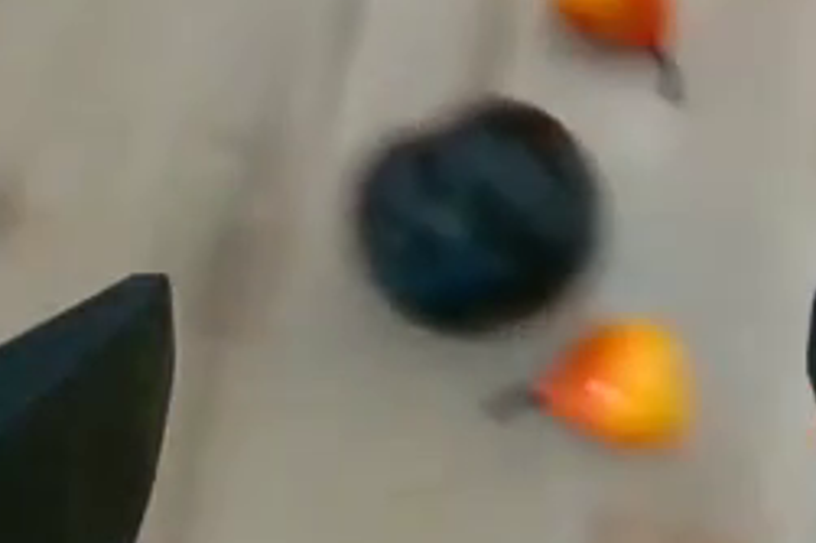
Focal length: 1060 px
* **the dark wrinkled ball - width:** 2.1 in
